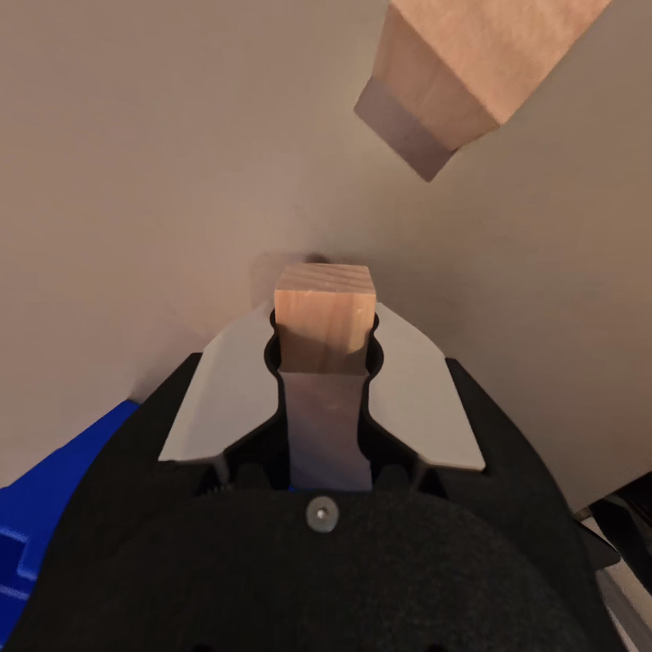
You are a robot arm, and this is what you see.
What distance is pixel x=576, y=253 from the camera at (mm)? 152 millimeters.
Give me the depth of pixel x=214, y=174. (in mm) 143 millimeters.
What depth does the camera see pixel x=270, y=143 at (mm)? 137 millimeters.
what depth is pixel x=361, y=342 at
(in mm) 113 millimeters.
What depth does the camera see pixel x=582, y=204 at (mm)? 142 millimeters.
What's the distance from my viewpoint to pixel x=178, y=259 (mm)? 162 millimeters.
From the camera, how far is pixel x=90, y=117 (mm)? 136 millimeters.
